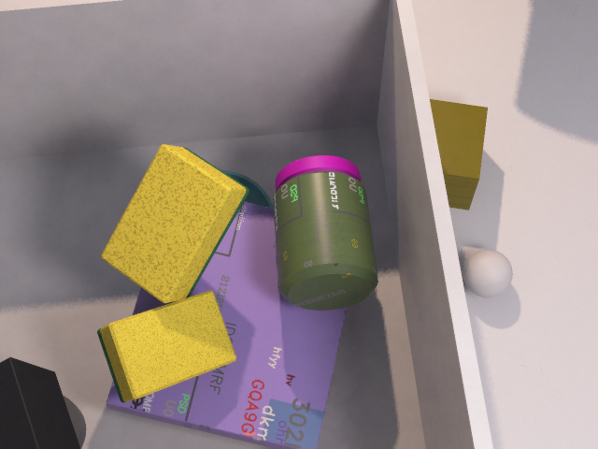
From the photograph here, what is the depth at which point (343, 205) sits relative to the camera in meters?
0.709

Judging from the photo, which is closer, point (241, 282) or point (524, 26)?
point (241, 282)

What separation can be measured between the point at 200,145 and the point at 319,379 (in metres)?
0.271

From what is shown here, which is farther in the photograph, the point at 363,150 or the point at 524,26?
the point at 524,26

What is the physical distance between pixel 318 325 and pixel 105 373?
19.2 centimetres

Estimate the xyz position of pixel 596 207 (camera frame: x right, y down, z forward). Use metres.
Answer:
(0.278, -0.016, 0.846)

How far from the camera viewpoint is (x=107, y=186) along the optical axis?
0.863 metres

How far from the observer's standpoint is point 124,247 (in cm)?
68.8

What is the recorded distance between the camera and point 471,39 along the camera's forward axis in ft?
3.047

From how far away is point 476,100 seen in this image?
35.35 inches

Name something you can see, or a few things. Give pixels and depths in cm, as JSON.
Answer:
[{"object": "sponge", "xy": [165, 345], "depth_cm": 68.3}, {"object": "block", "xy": [460, 148], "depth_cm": 80.4}]

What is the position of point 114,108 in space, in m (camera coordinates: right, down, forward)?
(-0.166, -0.105, 0.816)

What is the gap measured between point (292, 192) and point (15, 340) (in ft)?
0.947

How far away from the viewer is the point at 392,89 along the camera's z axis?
0.745 metres

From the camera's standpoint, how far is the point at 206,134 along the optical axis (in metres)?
0.871

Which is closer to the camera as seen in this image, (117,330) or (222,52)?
(117,330)

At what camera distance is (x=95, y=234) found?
0.843 meters

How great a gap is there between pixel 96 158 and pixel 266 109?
0.174 m
